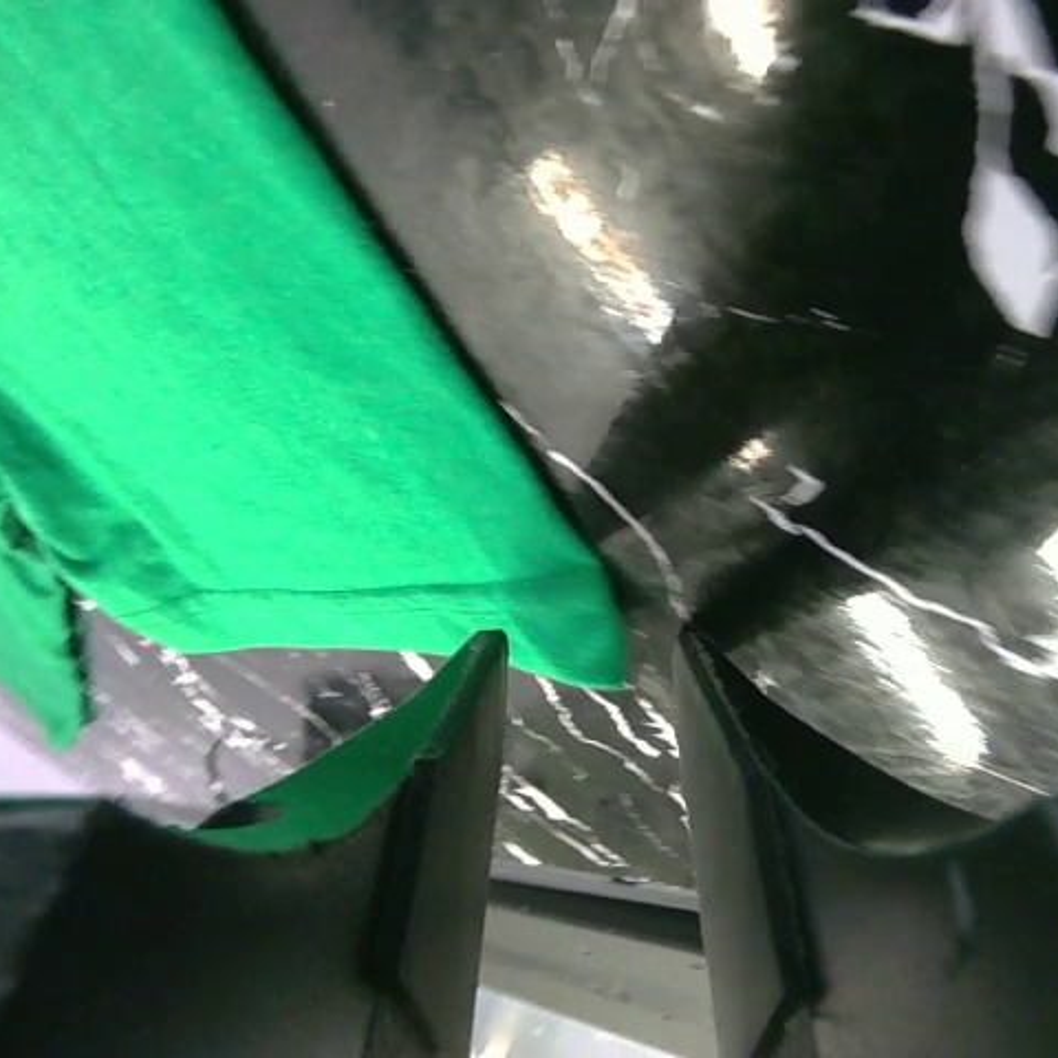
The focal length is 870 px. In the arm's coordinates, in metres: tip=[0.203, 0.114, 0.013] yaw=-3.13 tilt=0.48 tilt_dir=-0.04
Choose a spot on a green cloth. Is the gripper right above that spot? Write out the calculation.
Green cloth: at (177, 402)
Going straight down, the gripper lands at: (604, 626)
Error right in the image ≈ -0.092 m
Error up in the image ≈ 0.018 m
Image right, in the arm's axes = (cos(yaw), sin(yaw)) = (cos(-3.13), sin(-3.13)) = (-1.000, -0.012)
Image up, in the arm's axes = (-sin(yaw), cos(yaw)) = (0.012, -1.000)
Move = error right × image right + error up × image up = -0.092 × (-1.000, -0.012) + 0.018 × (0.012, -1.000) = (0.092, -0.017) m
Goal = tip + move = (0.203, 0.114) + (0.092, -0.017) = (0.295, 0.097) m
Distance to move = √(0.092² + (-0.017)²) = 0.094 m
Lined up (within 0.02 m)? 0.094 ≥ 0.02, so no
